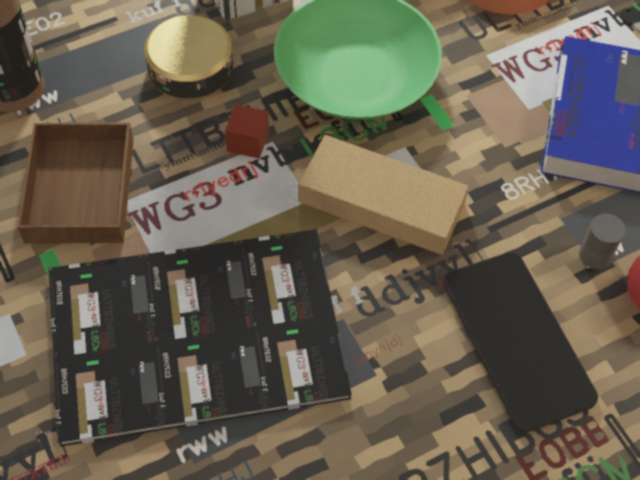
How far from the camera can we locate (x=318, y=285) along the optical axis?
0.912 metres

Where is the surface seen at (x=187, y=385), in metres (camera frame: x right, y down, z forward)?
(-0.109, 0.119, 0.860)

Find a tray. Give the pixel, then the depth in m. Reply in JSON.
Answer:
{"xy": [76, 183], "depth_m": 0.972}

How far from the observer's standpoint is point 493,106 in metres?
1.031

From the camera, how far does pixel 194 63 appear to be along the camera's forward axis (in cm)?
100.8

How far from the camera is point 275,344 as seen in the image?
0.881 m

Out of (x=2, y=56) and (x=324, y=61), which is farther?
(x=324, y=61)

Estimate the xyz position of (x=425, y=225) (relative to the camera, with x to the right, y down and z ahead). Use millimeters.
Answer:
(93, -13, 923)

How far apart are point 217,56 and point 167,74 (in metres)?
0.052

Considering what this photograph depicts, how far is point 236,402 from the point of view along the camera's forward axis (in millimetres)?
853

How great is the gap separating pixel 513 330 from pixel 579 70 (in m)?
0.287

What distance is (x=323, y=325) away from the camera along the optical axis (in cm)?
89.1

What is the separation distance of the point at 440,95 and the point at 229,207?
9.58 inches

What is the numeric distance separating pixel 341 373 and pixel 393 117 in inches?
11.10

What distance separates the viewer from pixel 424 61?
1.033 metres

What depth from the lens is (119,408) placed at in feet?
2.785

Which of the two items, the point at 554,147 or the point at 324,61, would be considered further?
the point at 324,61

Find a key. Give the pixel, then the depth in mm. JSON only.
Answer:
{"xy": [631, 17], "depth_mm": 1092}

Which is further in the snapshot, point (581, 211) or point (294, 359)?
point (581, 211)
